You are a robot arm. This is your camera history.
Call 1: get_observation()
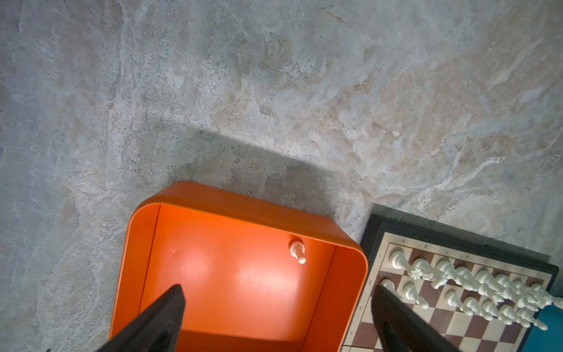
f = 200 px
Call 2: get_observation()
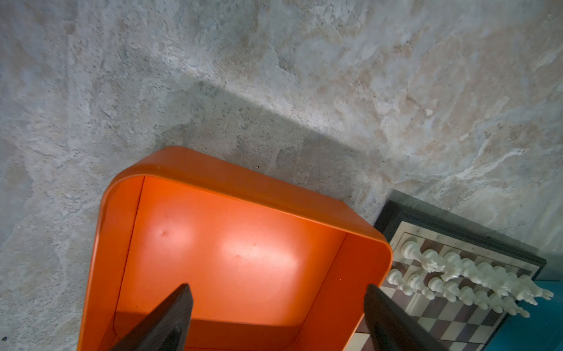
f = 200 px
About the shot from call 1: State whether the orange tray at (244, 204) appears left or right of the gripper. Left, I think.
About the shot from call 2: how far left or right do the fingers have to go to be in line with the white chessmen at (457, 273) About 172 mm to the right, I think.
